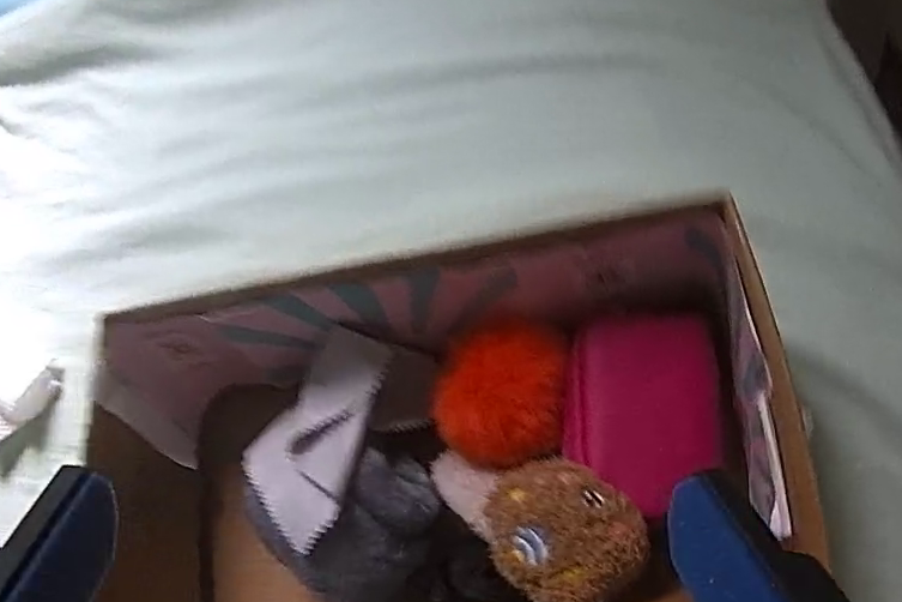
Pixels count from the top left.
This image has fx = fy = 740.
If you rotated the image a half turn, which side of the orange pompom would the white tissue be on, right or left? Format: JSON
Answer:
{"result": "right"}
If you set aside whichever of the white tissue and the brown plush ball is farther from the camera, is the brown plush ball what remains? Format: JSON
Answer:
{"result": "yes"}
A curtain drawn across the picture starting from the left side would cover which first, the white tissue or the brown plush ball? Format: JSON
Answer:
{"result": "the white tissue"}
